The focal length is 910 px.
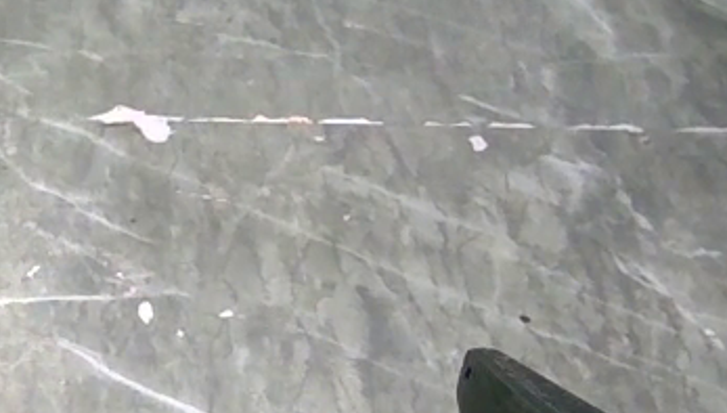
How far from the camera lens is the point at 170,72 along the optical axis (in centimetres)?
37.2

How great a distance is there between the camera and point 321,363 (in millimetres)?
312

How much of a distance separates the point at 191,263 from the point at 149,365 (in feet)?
0.138

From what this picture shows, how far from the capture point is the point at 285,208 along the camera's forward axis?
1.122 feet

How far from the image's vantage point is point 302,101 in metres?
0.368

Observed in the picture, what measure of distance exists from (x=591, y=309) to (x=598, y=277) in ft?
0.042

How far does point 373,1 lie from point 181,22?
8.2 cm

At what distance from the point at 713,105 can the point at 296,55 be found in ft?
0.537

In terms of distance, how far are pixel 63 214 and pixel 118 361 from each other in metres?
0.065

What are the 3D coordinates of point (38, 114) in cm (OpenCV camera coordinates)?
(-13.2, -3.8, 35.7)

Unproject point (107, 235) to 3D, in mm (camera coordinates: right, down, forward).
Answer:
(-96, 11, 331)

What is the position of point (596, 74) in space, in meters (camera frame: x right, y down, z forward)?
(0.090, -0.052, 0.383)

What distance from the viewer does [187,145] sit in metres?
0.353

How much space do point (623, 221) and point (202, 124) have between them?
16.2 centimetres

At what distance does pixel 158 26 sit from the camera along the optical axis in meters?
0.384

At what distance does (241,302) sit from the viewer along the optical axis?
0.321m

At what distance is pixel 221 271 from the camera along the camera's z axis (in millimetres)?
327

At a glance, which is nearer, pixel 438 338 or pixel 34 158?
pixel 438 338

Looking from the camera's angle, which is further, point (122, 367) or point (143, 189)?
point (143, 189)

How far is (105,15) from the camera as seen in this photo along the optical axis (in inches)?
15.15
